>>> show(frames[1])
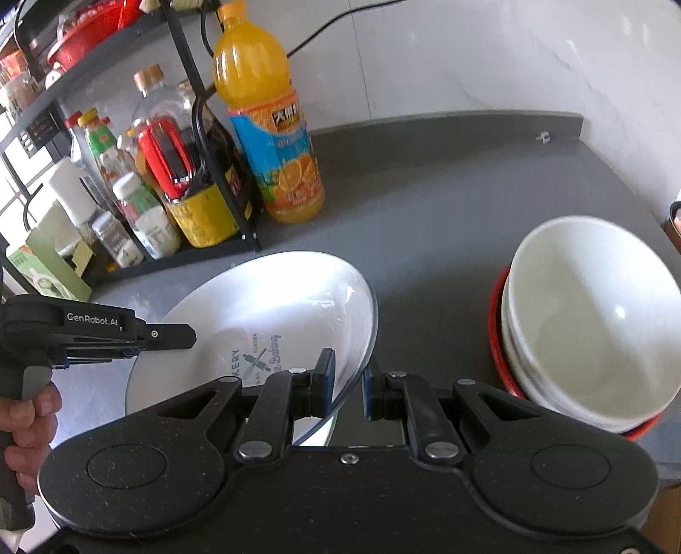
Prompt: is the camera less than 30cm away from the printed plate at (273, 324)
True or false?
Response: true

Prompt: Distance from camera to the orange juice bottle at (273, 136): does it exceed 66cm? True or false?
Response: false

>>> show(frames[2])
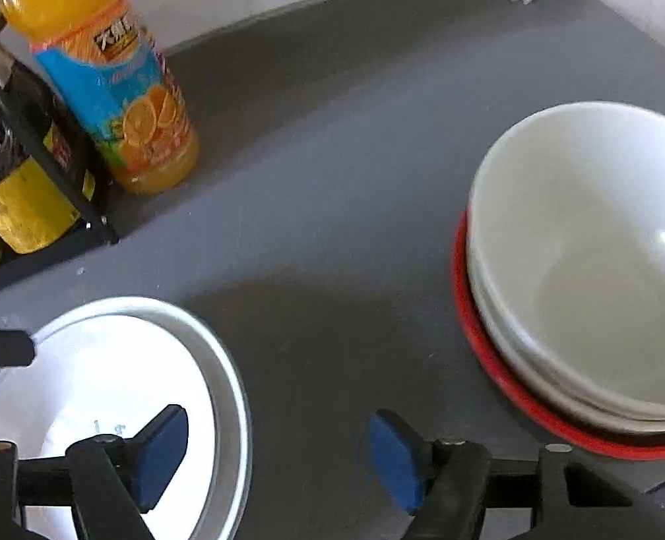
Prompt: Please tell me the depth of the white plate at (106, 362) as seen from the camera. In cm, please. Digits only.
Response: 29

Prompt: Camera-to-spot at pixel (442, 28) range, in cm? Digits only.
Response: 48

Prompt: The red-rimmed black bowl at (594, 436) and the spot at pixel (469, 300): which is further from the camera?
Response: spot at pixel (469, 300)

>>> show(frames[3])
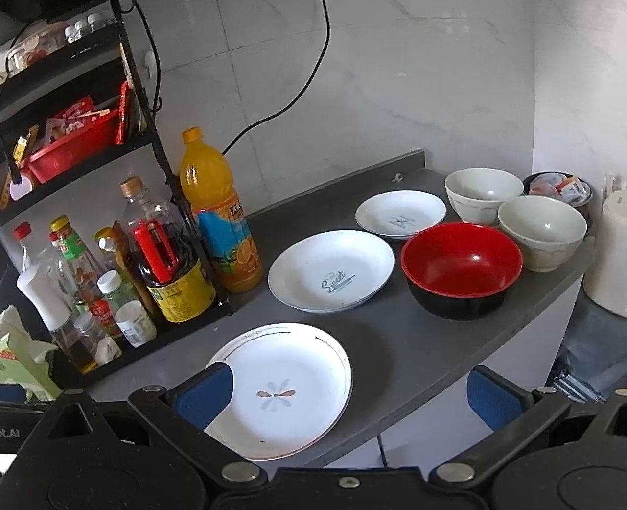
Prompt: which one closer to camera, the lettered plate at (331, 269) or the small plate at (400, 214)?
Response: lettered plate

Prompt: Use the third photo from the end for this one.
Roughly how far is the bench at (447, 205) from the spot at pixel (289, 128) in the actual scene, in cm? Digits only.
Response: 22

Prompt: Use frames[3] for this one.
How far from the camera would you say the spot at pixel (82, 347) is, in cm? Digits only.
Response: 51

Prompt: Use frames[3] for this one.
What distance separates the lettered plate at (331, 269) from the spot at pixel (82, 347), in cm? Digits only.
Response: 46

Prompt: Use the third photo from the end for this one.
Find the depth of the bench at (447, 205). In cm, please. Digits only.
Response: 39

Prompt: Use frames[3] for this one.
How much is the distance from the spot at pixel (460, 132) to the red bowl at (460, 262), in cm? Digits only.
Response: 59

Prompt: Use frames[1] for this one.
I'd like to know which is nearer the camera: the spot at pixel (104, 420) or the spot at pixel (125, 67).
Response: spot at pixel (104, 420)

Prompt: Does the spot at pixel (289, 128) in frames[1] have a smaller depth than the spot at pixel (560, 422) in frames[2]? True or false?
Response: false

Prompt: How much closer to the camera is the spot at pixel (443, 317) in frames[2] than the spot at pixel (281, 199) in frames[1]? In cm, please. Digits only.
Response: 9

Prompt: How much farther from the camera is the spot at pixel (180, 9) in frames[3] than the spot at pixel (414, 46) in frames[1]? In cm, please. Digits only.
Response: 14

